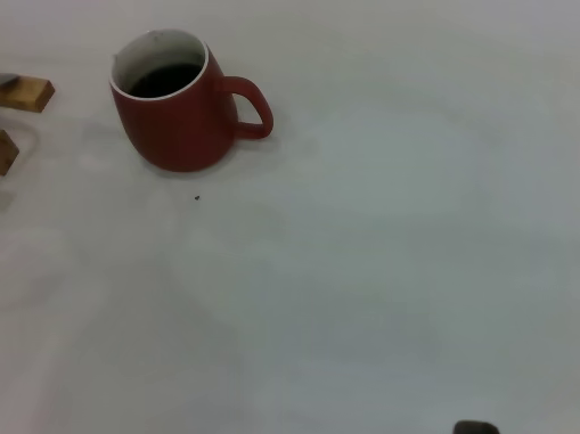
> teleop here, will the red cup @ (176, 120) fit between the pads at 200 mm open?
Yes
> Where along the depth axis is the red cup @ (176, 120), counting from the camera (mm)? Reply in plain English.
The estimated depth of the red cup @ (176, 120) from the camera is 544 mm.
